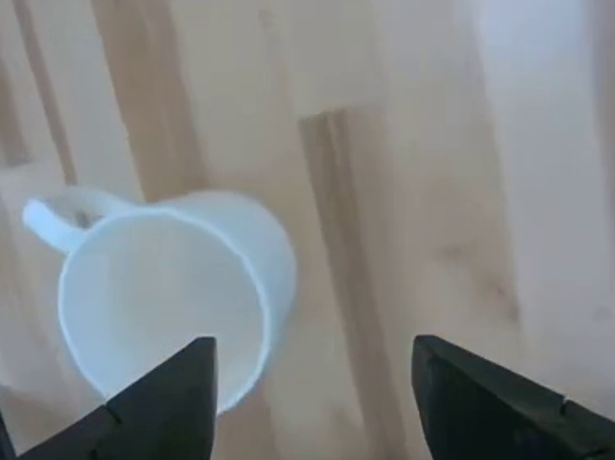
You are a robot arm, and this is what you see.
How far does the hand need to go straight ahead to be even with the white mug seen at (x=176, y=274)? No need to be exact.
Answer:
7 in.
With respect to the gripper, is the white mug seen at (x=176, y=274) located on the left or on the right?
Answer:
Left.
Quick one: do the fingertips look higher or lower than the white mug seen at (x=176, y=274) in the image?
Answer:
Lower.
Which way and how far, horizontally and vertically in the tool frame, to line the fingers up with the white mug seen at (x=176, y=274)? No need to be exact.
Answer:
Left by 2 in; down by 2 in.
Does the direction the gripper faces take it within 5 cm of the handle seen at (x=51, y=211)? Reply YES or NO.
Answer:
NO.
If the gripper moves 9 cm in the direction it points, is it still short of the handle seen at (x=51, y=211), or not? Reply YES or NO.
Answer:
YES.
